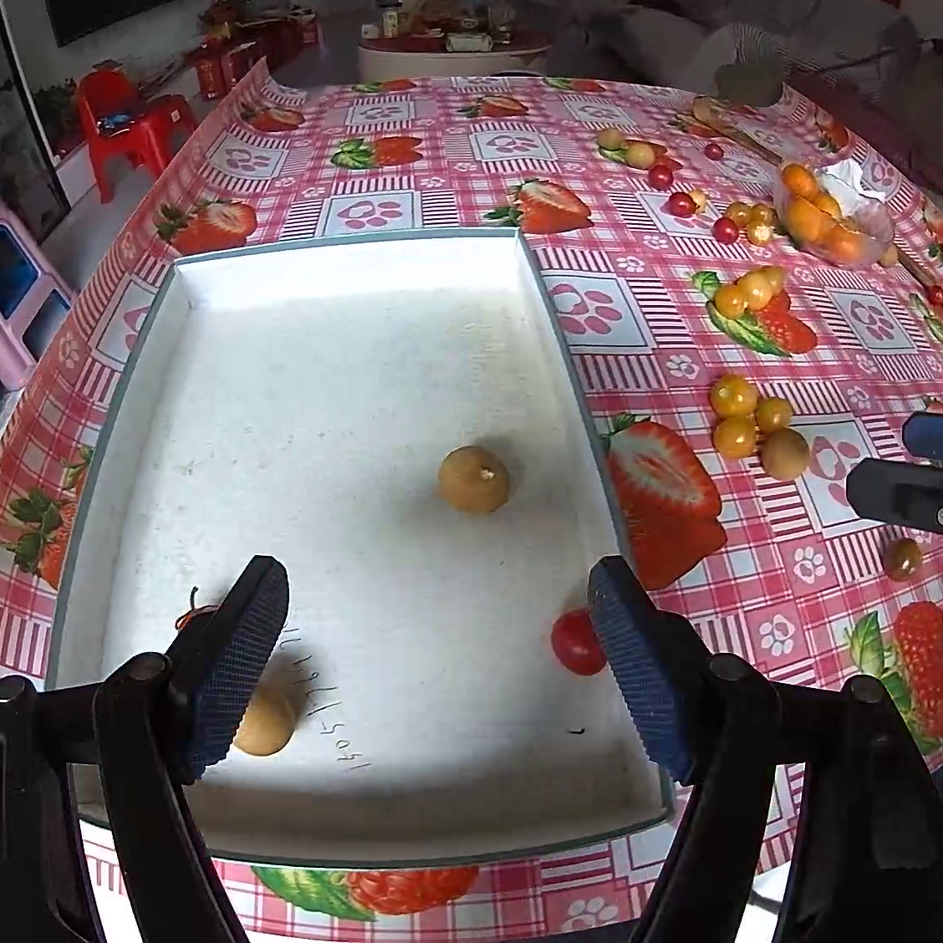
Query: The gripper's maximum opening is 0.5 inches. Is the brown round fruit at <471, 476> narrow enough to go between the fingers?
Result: No
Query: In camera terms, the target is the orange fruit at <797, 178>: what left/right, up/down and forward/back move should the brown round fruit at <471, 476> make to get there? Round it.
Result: Right 12 inches, up 9 inches and forward 5 inches
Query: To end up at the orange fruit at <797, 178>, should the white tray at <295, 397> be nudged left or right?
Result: Right
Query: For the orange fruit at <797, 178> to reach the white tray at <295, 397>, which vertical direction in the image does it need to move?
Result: Down
